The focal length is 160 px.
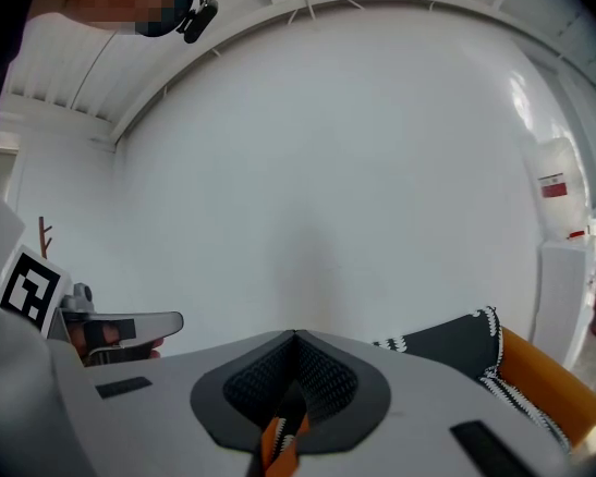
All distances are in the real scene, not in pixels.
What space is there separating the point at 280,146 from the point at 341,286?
64.6cm

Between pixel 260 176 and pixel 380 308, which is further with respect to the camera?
pixel 260 176

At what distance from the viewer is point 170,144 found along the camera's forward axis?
2.863 feet

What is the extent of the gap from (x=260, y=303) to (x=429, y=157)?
94.6 cm

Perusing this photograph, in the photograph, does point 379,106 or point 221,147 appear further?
point 221,147

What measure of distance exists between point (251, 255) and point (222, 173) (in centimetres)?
43.3

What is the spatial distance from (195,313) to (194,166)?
857 mm

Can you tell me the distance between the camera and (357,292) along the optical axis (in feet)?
1.965

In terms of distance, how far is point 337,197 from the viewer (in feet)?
2.013

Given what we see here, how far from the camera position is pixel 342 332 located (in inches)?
24.26

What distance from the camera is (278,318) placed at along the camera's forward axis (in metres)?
0.693

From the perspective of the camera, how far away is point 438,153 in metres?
0.494

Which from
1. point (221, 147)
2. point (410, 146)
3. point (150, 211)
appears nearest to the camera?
point (410, 146)

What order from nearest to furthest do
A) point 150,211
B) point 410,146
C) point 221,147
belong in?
point 410,146 < point 221,147 < point 150,211

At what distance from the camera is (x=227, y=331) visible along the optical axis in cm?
77.5

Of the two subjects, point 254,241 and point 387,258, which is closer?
point 387,258

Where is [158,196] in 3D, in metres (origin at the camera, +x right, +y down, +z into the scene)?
(-0.938, -0.295, 0.906)

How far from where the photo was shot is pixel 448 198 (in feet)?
1.614

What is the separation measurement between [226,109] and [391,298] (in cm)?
123.7

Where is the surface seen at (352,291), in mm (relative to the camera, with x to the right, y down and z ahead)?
(214, 206, 605)

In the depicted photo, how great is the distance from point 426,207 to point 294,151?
567 millimetres

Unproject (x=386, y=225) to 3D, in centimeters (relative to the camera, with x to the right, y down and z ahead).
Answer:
(32.7, -4.9, 56.6)

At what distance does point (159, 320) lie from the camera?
0.120 metres
